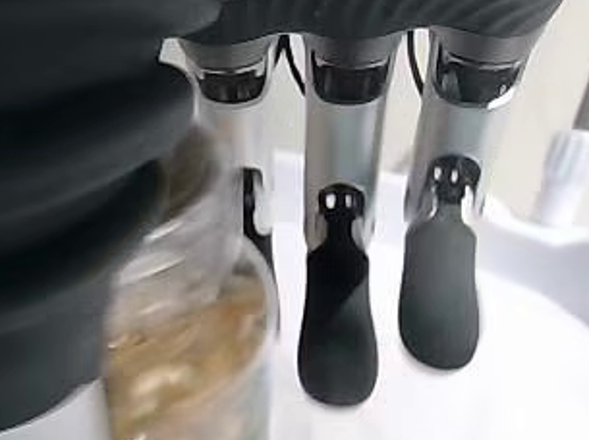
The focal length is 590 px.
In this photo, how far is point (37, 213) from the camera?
0.062 meters

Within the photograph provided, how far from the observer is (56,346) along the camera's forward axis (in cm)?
7.3

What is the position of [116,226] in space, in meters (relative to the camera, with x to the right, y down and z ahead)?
(-0.021, 0.001, 0.070)

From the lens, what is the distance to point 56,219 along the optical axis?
6.5 centimetres

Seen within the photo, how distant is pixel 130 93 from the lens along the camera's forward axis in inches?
2.50

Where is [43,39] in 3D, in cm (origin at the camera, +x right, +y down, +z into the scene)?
(-2.2, -1.5, 5.5)

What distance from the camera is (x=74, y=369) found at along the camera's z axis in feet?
0.257

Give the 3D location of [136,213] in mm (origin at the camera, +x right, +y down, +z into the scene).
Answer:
(-19, 0, 72)

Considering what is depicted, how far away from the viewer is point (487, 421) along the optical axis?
25.1 cm

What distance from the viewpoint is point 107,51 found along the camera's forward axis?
60 mm

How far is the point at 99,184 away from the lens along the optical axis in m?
0.064

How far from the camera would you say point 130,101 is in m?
0.063
